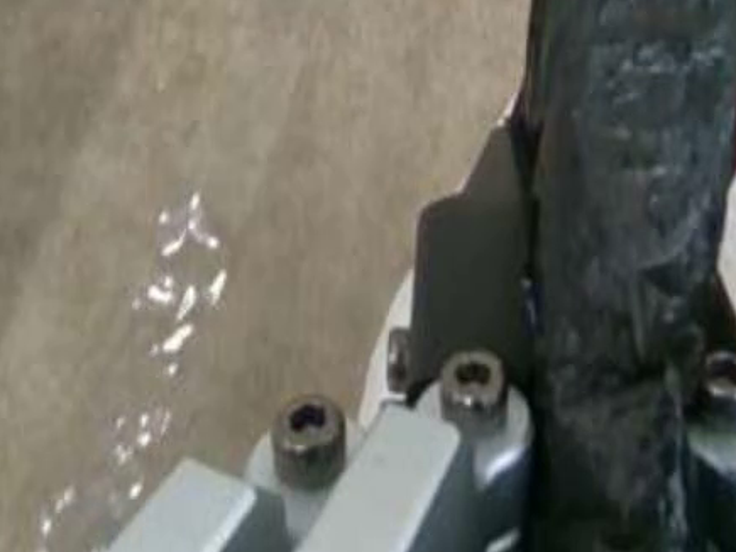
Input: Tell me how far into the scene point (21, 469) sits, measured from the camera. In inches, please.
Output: 18.9 inches
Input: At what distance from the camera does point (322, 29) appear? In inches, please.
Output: 23.1 inches
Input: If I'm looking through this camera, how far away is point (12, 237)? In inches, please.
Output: 20.4 inches
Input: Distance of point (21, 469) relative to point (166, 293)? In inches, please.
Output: 4.1 inches
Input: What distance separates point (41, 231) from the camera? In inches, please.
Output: 20.5 inches
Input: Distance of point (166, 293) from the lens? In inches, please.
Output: 20.4 inches
